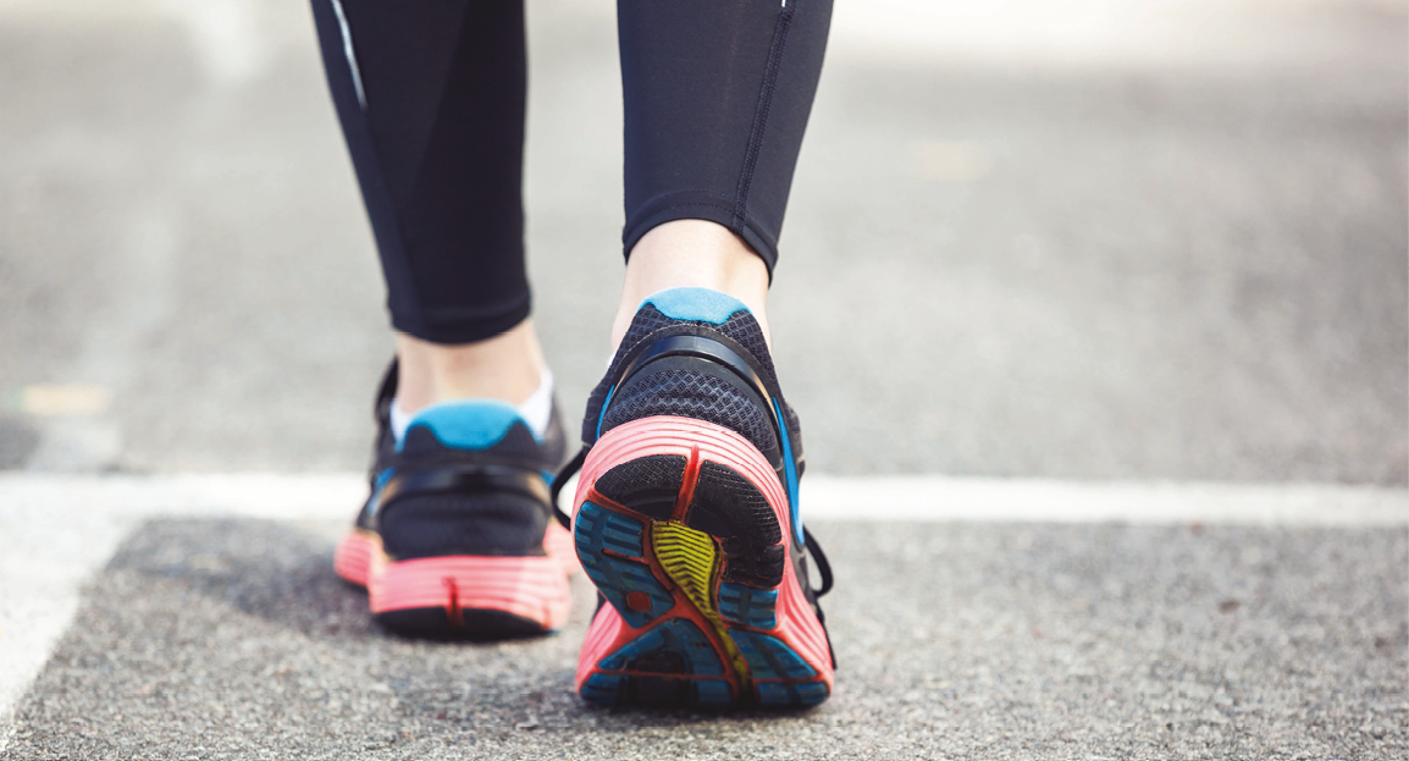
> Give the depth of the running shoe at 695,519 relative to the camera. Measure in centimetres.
56.8 cm
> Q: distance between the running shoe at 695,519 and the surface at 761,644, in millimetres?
85 mm
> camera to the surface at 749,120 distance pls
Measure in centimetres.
60.1 cm
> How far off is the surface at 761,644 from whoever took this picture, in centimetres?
62.4 cm
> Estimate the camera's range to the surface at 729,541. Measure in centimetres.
58.0 cm
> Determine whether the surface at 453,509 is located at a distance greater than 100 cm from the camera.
No
